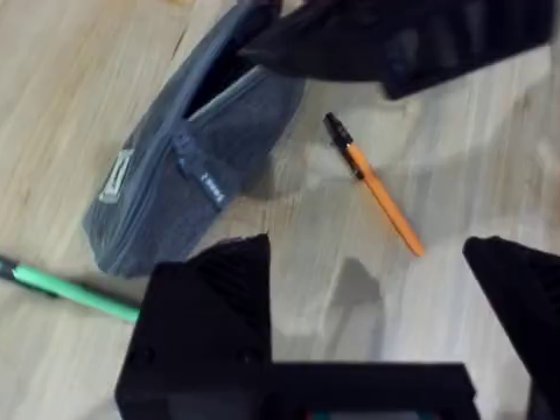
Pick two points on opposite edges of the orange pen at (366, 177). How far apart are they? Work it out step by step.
Real size ≈ 14.5 cm
Edge pixels: (326, 116), (419, 256)
Size in the image = sqrt((419 - 326)^2 + (256 - 116)^2) = 168 px
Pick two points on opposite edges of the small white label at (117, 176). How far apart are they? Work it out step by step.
Real size ≈ 3.7 cm
Edge pixels: (106, 202), (130, 149)
Size in the image = sqrt((130 - 106)^2 + (202 - 149)^2) = 58 px
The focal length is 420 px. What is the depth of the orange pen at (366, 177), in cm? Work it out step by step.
Depth = focal length * real size / size in the image = 420 * 14.5 / 168 = 36.2 cm
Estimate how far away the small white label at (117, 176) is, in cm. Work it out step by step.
Depth = focal length * real size / size in the image = 420 * 3.7 / 58 = 26.8 cm
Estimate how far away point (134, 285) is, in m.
0.311
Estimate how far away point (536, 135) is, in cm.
42.5
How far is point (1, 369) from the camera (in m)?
0.281
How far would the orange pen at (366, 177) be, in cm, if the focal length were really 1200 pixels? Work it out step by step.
Depth = focal length * real size / size in the image = 1200 * 14.5 / 168 = 103.6 cm
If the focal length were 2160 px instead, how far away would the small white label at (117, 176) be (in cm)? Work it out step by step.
Depth = focal length * real size / size in the image = 2160 * 3.7 / 58 = 137.8 cm
